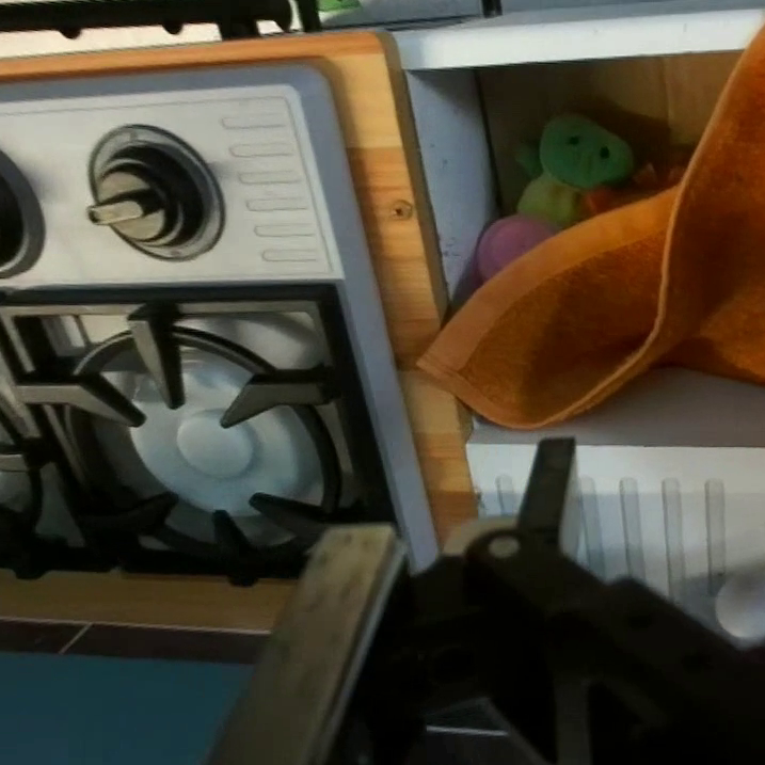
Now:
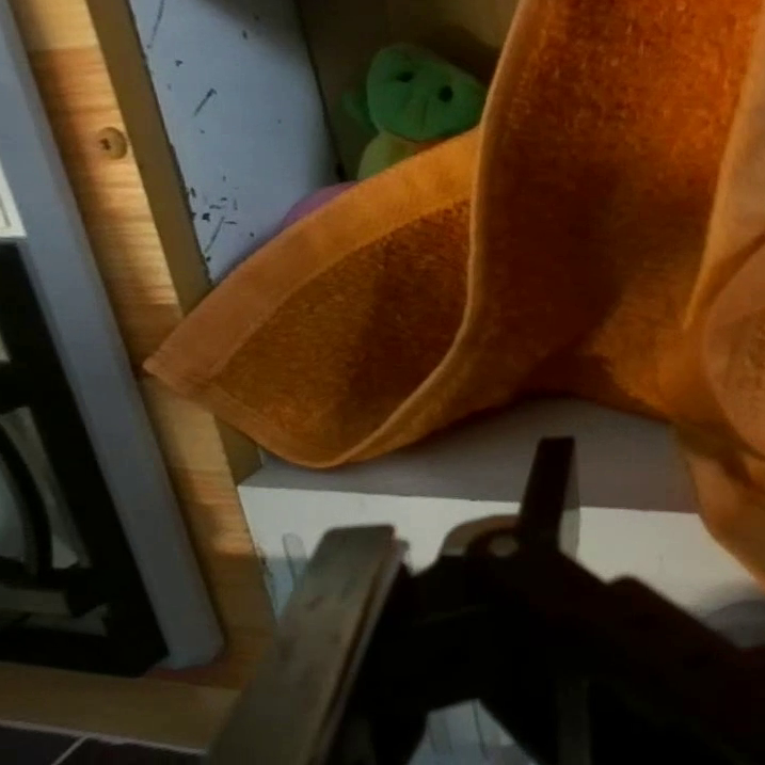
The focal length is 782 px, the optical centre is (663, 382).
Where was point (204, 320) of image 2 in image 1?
[455, 329]
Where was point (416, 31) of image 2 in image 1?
[571, 100]
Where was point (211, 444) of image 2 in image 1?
[448, 414]
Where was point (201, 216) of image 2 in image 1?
[444, 253]
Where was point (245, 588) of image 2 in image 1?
[461, 516]
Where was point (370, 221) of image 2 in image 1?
[566, 254]
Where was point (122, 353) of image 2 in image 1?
[390, 353]
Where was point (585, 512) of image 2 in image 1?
[730, 453]
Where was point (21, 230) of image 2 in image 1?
[341, 274]
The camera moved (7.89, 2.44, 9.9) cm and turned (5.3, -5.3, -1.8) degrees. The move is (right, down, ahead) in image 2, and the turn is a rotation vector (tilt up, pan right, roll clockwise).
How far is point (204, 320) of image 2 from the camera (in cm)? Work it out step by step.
In image 1: (455, 329)
Lens distortion: small
With the camera's turn undone = (455, 329) rotated by (-5.3, 5.3, 1.8) degrees = (532, 397)
Parallax in x = 532 - 204 = 328 px
Pixels from centre = 532 - 663 = -131 px
Depth = (focal length * move right - pixels from centre * move ahead) / parallax = (782 * 7.89 - (-131) * 9.9) / 328 = (6169.98 - (-1296.9)) / 328 = 7466.88 / 328 = 22.8 cm
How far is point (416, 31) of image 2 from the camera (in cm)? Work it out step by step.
In image 1: (571, 100)
Lens distortion: small
With the camera's turn undone = (571, 100) rotated by (-5.3, 5.3, 1.8) degrees = (653, 179)
Parallax in x = 653 - 416 = 237 px
Pixels from centre = 653 - 663 = -10 px
Depth = (focal length * move right - pixels from centre * move ahead) / parallax = (782 * 7.89 - (-10) * 9.9) / 237 = (6169.98 - (-99)) / 237 = 6268.98 / 237 = 26.5 cm
